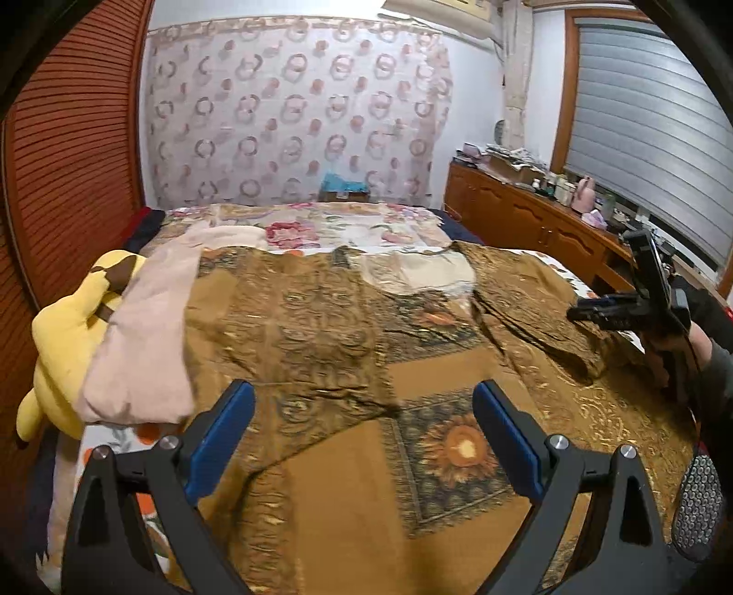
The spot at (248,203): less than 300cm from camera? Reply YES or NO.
YES
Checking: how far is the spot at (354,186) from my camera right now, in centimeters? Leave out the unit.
194.7
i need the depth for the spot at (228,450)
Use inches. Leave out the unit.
3.1
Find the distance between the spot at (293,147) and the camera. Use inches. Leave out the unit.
68.7
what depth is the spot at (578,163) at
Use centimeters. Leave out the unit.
135.6
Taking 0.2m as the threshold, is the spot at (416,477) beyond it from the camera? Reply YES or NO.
NO
